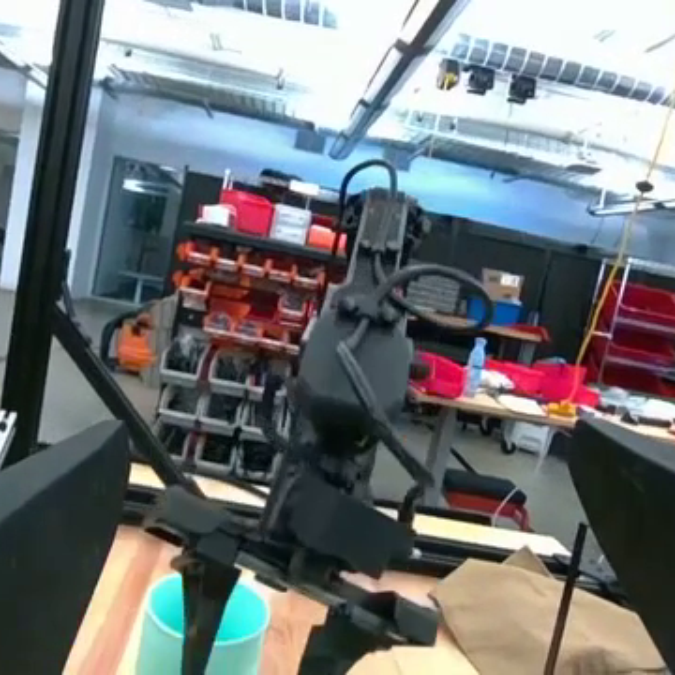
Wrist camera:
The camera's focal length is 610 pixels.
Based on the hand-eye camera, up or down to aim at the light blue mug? down
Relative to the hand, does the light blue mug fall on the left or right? left
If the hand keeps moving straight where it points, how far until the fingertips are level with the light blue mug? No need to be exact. 9 inches
